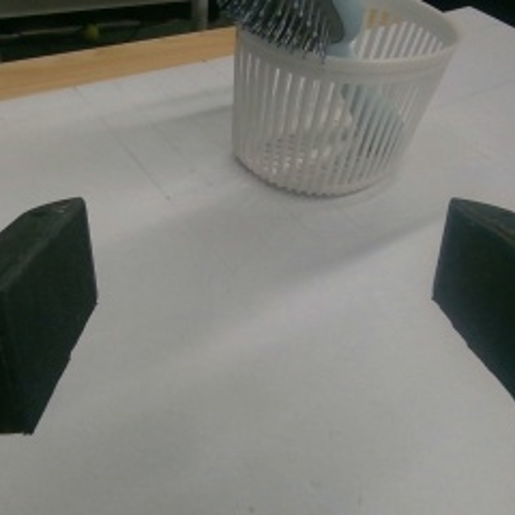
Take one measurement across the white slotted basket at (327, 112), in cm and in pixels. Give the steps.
Physical span ~ 11.6 cm
Edges: (234, 97), (430, 97)
Span in the image = 430 - 234 = 196 px
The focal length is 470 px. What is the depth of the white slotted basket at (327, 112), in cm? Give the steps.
Depth = focal length * physical span / span in the image = 470 * 11.6 / 196 = 27.8 cm
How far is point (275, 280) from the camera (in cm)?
25.2
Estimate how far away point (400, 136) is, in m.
0.289
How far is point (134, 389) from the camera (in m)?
0.199
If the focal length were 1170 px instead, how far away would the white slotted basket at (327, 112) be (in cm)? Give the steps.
Depth = focal length * physical span / span in the image = 1170 * 11.6 / 196 = 69.2 cm
